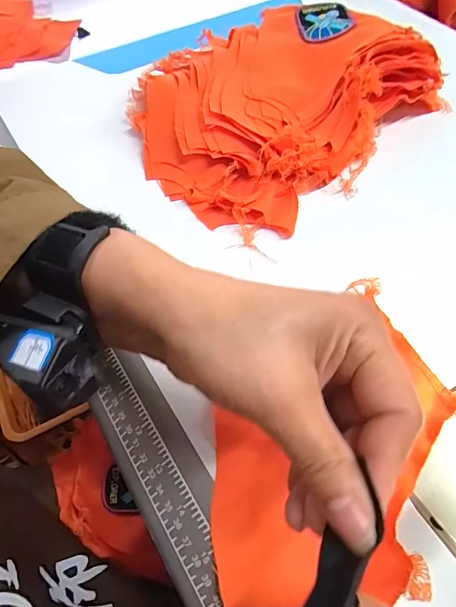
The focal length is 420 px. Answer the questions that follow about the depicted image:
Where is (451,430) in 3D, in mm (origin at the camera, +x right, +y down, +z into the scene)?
(125, 71, 237)

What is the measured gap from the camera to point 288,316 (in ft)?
0.532

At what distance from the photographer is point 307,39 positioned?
40.1 cm

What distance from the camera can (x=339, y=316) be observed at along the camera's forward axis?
16.1 centimetres

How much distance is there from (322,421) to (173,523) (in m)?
0.125

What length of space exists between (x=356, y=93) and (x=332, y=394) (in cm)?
27.1

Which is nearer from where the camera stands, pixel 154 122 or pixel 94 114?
pixel 154 122

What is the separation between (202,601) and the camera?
0.208 meters

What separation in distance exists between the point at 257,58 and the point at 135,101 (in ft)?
0.405

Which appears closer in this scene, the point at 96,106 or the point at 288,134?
the point at 288,134

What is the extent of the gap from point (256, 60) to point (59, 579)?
44.7cm

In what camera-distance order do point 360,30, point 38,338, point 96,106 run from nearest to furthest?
1. point 38,338
2. point 360,30
3. point 96,106

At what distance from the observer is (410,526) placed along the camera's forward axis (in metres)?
0.212

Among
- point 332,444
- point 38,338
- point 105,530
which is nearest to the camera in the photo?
point 332,444

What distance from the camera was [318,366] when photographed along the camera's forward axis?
161mm

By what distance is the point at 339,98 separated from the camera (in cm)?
35.5

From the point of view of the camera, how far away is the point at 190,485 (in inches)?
9.01

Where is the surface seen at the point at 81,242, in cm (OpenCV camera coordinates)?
(-6.6, -2.8, 19.1)

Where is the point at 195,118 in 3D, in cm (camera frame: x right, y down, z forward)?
(-2.7, -15.6, 36.1)

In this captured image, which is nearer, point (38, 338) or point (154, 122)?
point (38, 338)

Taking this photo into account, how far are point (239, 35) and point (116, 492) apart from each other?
43.9 cm

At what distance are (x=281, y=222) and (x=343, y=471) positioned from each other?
0.217m

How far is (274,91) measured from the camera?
382 millimetres
